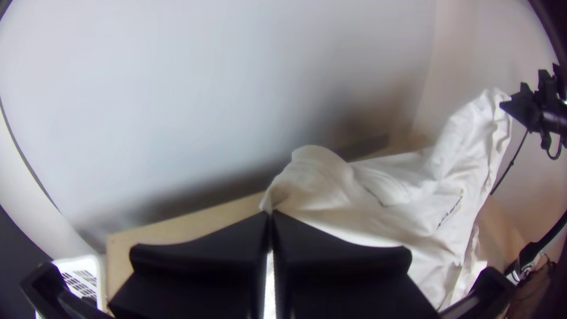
**Question:** Give the depth of the spot at (107, 156) relative to the camera.
**Answer:** Around 47.5 cm

**Question:** If I'm looking through this camera, how far away is the spot at (241, 73)?
**Answer:** Around 49.3 cm

**Question:** Check whether the distance from the camera to the spot at (342, 92) exceeds 40 cm.
**Answer:** Yes

**Question:** The spot at (207, 14) — depth?
**Answer:** Around 36.2 cm

**Question:** From where this photo was taken, how far away is the spot at (224, 52)?
**Answer:** Around 44.1 cm

**Question:** Camera distance of the spot at (155, 146)?
**Answer:** Around 52.6 cm

**Question:** The spot at (173, 266) is how far from the camera?
**Answer:** Around 3.8 cm

